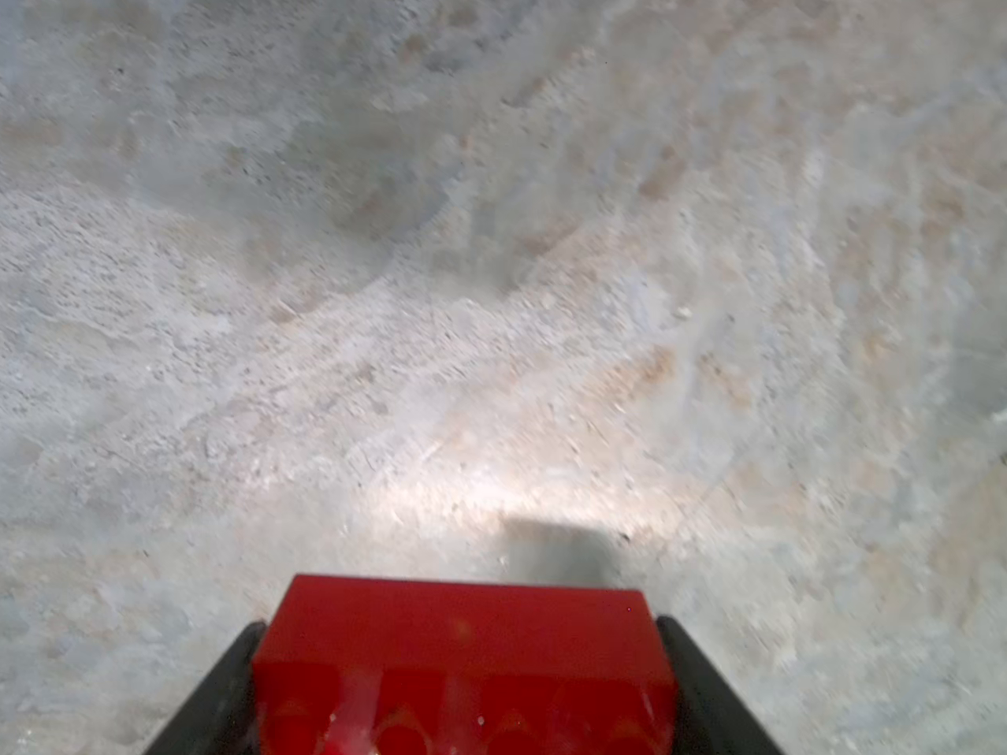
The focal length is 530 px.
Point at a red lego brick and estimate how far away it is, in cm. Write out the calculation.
Position in the image: (431, 692)
Edges: (257, 688), (675, 688)
Span in the image = 675 − 257 = 418 px
Actual span ≈ 6.1 cm
Depth = focal length × actual span ÷ span in the image = 530 × 6.1 ÷ 418 = 7.7 cm
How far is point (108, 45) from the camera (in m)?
0.164
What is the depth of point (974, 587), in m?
0.215
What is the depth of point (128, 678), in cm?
21.6
